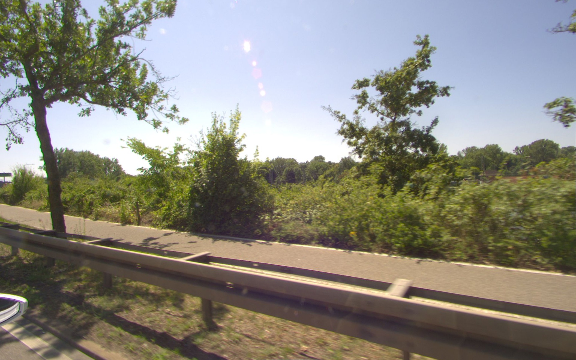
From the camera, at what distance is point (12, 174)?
23017mm

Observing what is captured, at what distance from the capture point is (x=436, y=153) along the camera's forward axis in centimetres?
1106

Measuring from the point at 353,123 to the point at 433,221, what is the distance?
23.6 feet

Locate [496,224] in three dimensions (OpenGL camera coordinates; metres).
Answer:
(3.67, -0.65, -5.19)

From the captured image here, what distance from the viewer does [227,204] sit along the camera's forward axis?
25.6 feet

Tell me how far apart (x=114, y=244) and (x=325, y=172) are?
19.1ft

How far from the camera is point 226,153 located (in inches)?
320

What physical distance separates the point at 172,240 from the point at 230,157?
8.72ft

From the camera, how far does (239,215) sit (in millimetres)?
8467

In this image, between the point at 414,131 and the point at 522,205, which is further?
the point at 414,131

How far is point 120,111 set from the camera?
8253 millimetres

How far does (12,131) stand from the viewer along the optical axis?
14143mm

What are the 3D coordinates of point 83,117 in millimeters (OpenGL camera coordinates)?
(-5737, 1835, -8238)

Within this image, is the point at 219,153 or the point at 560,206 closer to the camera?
the point at 560,206

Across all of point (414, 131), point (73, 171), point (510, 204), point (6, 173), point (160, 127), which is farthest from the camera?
point (73, 171)

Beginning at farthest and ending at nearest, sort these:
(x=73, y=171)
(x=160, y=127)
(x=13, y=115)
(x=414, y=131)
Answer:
(x=73, y=171), (x=13, y=115), (x=414, y=131), (x=160, y=127)

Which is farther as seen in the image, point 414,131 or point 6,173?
point 6,173

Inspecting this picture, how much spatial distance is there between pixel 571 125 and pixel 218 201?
8.24m

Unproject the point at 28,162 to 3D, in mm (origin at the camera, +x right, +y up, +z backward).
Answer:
(-19823, 1706, -22464)

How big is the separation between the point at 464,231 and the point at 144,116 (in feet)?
30.2

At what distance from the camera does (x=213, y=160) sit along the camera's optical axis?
334 inches

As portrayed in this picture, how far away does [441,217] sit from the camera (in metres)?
5.85

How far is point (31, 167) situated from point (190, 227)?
2157 cm
